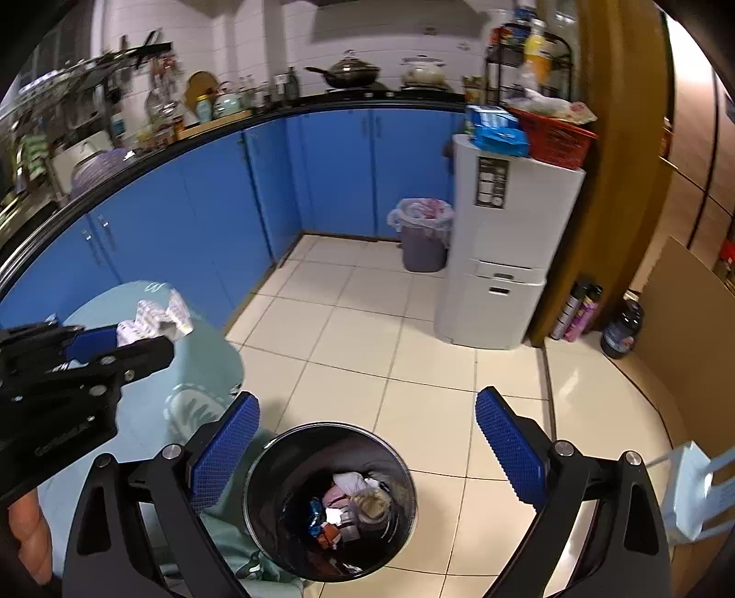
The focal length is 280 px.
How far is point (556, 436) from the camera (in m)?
0.682
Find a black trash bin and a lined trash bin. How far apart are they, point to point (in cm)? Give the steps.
Black trash bin: pixel (294, 468), depth ~ 40.9 cm
Lined trash bin: pixel (422, 221), depth ~ 114.8 cm
Gap in the image plane ~ 73.9 cm
Depth gap = 114.8 - 40.9 = 73.9 cm
Total distance = sqrt(gap in the image plane**2 + depth gap**2) = sqrt(73.9**2 + 73.9**2) = 104.5 cm
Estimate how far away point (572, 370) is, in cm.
84.3
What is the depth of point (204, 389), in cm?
28.7
